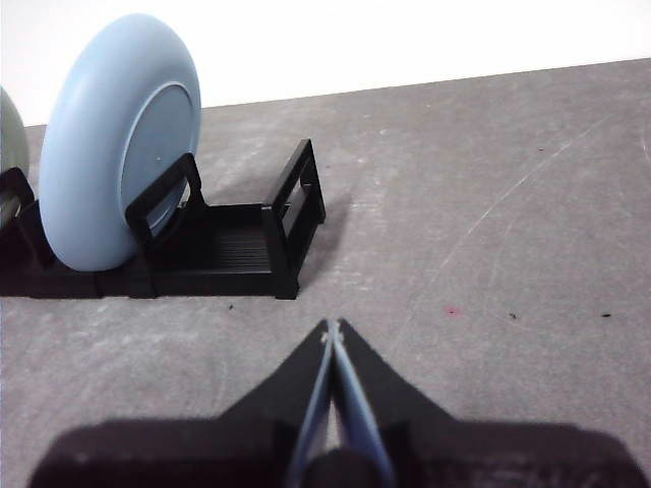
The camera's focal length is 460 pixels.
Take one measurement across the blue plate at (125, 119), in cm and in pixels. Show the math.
Physical size ≈ 17.3 cm
Opposite edges: (52, 246), (177, 36)
Size in pixels = √((177 - 52)² + (246 - 36)²) = 244 px
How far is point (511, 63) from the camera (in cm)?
70.1
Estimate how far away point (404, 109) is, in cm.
64.2
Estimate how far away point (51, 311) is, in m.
0.374
